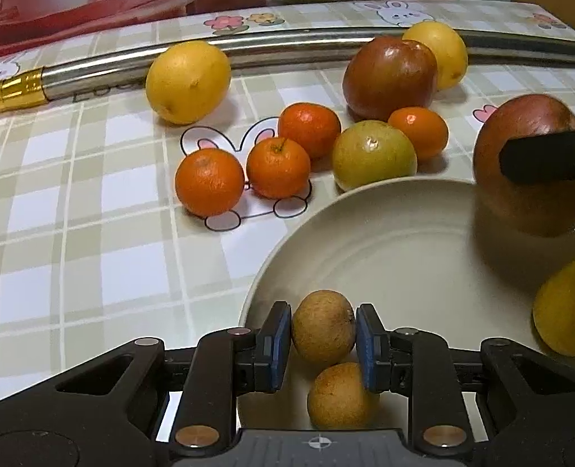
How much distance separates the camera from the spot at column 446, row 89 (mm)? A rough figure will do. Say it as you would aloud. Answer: three hundred thirteen millimetres
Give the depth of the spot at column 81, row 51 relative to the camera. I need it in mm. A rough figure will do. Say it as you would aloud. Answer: three hundred forty-seven millimetres
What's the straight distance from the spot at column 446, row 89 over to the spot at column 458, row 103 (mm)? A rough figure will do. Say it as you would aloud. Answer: twenty millimetres
